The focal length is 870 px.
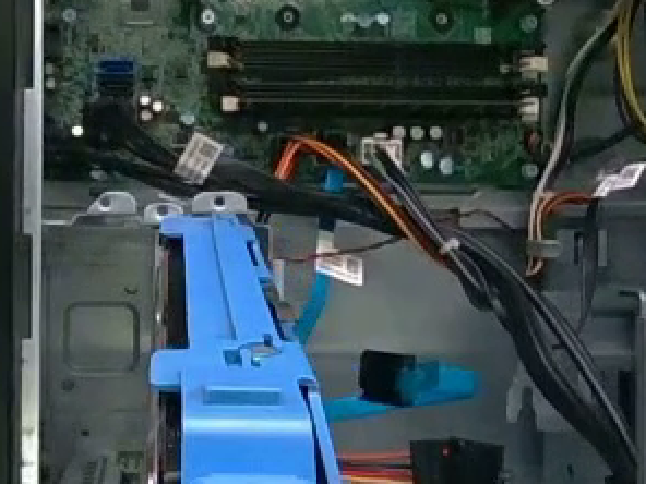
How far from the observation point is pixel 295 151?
384 millimetres

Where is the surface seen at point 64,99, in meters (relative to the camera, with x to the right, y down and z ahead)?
(-0.121, -0.067, 0.391)

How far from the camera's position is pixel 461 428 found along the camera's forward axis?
43.6 cm

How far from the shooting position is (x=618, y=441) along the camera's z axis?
1.058 ft

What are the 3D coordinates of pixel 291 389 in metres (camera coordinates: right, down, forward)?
(-0.004, 0.019, 0.113)

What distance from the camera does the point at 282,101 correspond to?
399 millimetres

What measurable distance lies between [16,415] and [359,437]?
8.33 inches

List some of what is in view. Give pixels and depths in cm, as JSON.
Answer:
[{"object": "disk", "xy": [232, 395], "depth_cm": 10.9}]

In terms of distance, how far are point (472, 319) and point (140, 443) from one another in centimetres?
17.2

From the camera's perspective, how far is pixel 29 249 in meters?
0.252

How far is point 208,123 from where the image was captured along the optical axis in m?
0.404

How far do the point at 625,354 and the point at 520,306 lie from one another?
1.61 inches

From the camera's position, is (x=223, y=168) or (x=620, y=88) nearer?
(x=223, y=168)

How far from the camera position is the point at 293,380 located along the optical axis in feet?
0.379

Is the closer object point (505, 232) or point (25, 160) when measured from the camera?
point (25, 160)

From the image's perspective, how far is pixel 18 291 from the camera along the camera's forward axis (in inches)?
9.78

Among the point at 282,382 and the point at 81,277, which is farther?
the point at 81,277

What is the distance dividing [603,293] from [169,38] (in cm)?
22.1
